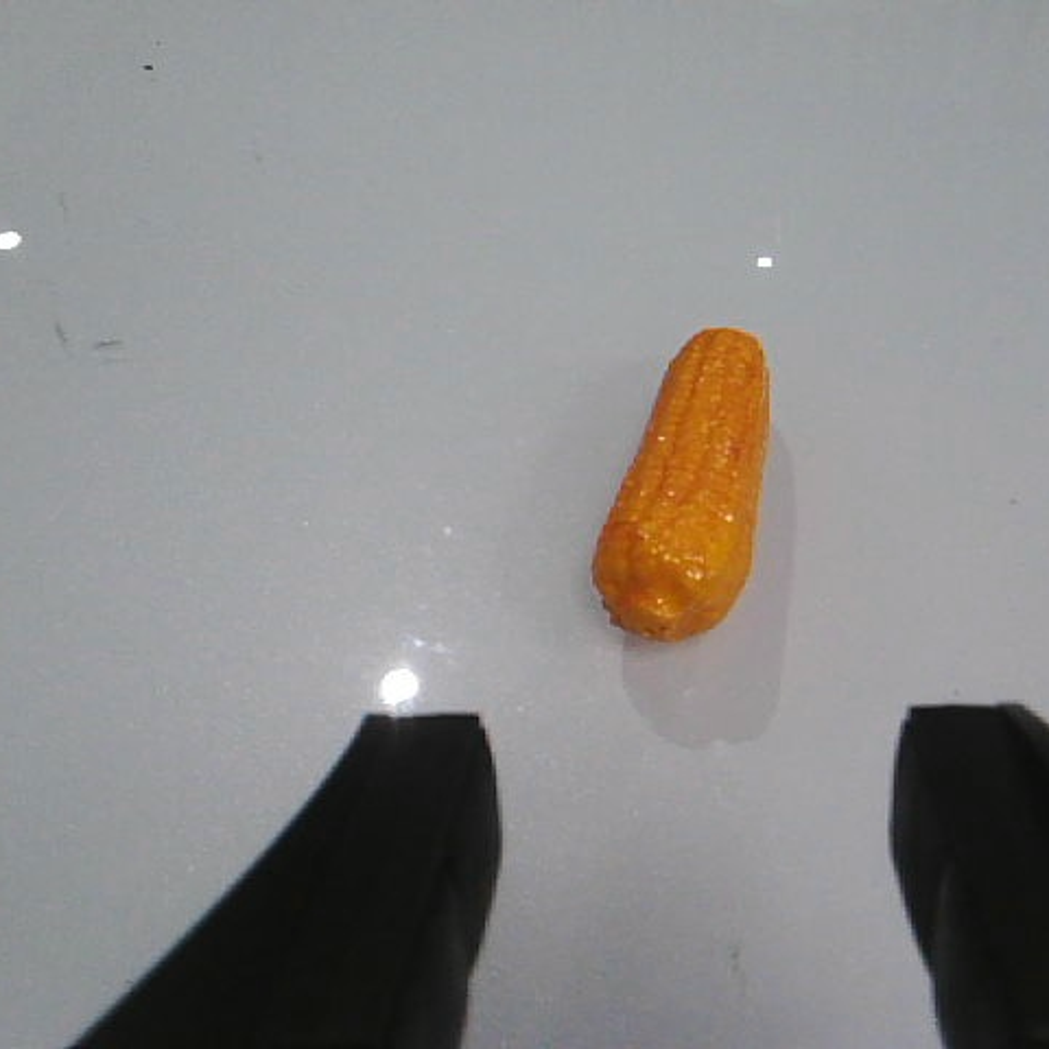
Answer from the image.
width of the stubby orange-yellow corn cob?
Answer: 4.1 cm wide.
